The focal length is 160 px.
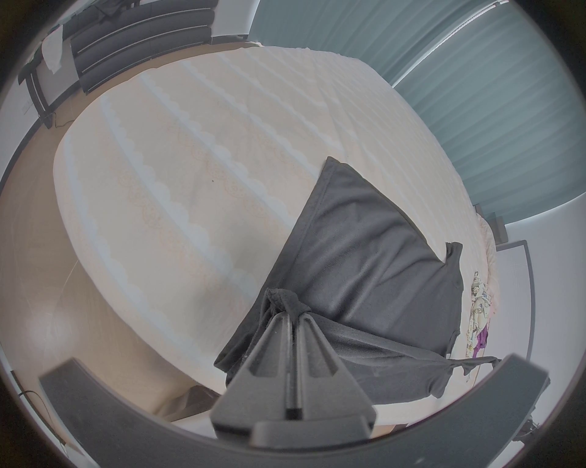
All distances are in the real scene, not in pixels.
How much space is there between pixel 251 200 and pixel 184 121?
139 millimetres

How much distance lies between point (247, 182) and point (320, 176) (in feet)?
0.306

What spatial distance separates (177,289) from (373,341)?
0.693ft

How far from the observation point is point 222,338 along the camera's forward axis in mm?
116

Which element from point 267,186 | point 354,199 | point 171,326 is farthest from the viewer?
point 354,199

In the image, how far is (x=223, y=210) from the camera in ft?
0.471

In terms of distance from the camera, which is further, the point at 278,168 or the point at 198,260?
the point at 278,168

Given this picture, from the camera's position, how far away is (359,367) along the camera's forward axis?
0.509 feet

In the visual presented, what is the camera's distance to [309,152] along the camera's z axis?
0.205 metres

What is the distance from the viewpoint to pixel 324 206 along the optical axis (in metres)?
0.185

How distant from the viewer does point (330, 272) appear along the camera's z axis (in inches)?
6.47

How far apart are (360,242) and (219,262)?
0.530 feet

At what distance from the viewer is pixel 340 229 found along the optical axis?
0.599 feet

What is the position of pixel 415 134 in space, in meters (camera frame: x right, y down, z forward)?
(0.512, -0.414, 0.486)

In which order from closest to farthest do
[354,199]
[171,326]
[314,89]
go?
[171,326]
[354,199]
[314,89]

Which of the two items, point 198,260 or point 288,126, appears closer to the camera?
point 198,260

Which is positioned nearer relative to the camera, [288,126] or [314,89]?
[288,126]

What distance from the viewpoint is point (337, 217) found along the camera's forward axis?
186 millimetres

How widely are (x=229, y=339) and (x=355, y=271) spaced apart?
0.488ft

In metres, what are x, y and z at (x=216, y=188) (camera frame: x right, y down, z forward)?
(-0.075, -0.045, 0.145)

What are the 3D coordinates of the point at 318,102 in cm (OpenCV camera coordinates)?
(5.2, -25.7, 25.4)

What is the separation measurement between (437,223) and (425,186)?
0.355 ft

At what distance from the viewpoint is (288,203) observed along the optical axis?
0.565 feet
